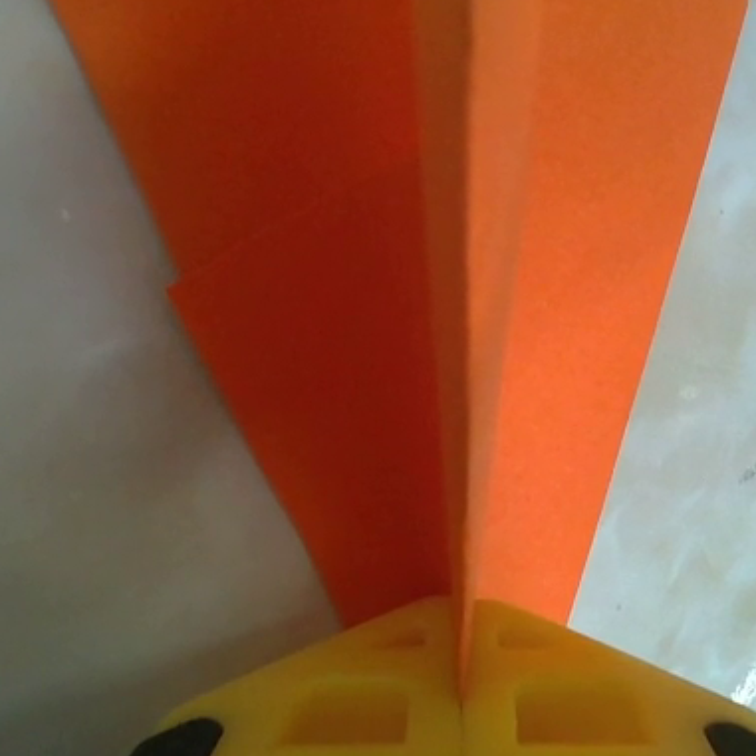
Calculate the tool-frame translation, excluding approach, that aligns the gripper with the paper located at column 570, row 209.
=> right 0.014 m and up 0.044 m
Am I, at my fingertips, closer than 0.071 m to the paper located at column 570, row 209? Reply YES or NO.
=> YES
